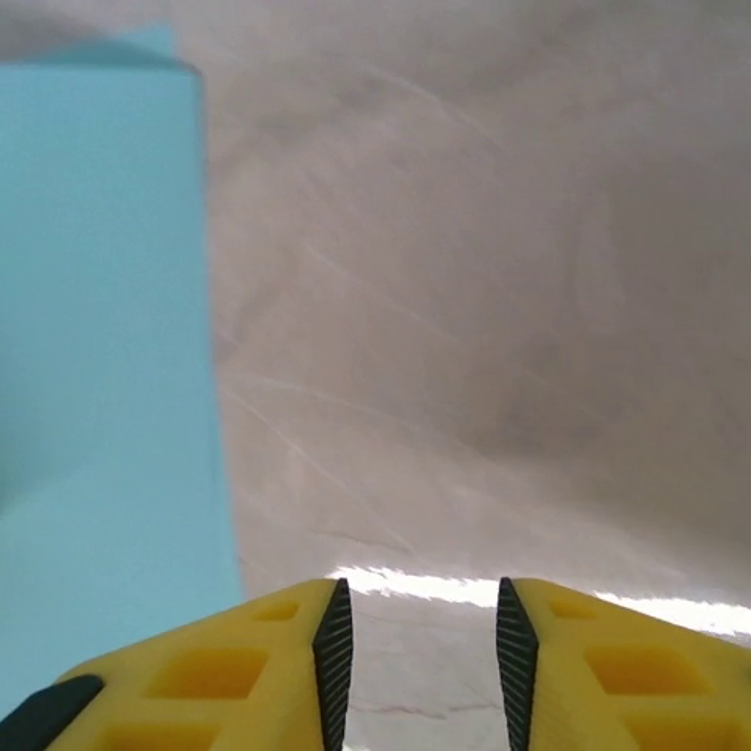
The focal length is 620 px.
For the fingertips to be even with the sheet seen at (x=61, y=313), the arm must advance 7.1 cm.
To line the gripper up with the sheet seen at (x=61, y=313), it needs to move 8.7 cm left.
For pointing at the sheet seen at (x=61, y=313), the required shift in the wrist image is up.
